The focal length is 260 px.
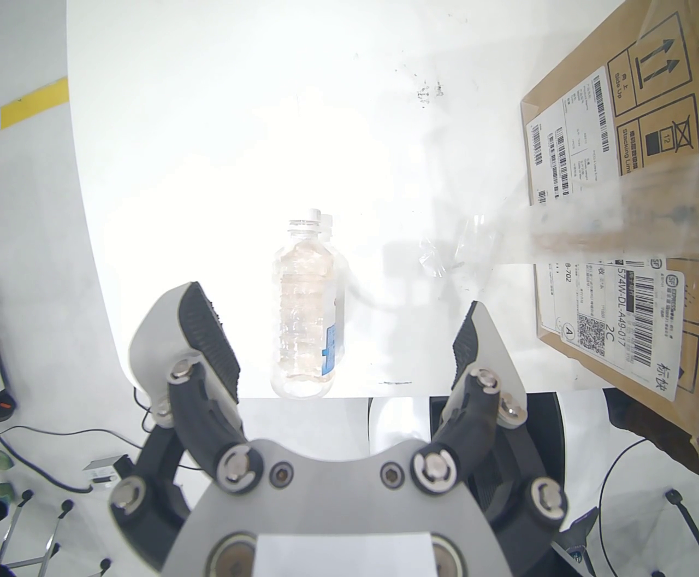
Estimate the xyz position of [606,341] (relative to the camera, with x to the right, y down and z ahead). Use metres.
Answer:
(0.198, 0.037, 0.180)

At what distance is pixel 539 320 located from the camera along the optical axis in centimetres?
26.6

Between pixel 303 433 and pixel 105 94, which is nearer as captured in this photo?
pixel 105 94

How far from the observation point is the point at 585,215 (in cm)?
18.3

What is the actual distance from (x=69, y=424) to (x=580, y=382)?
6.324ft

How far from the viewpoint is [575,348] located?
21.4 cm

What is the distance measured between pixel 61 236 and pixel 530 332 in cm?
162.4

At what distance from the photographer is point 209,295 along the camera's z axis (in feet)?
1.014

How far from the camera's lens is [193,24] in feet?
0.822

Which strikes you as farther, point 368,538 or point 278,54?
point 278,54

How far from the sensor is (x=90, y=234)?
0.312 m

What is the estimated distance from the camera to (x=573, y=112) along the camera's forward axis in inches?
6.85

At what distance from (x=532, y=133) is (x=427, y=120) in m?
0.096

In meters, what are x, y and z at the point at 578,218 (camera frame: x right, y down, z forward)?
(0.185, -0.056, 0.192)

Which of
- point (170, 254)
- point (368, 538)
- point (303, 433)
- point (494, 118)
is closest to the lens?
point (368, 538)

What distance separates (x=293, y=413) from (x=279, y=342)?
3.053 ft

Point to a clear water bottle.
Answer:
[304, 307]

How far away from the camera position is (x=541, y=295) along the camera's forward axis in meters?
0.254
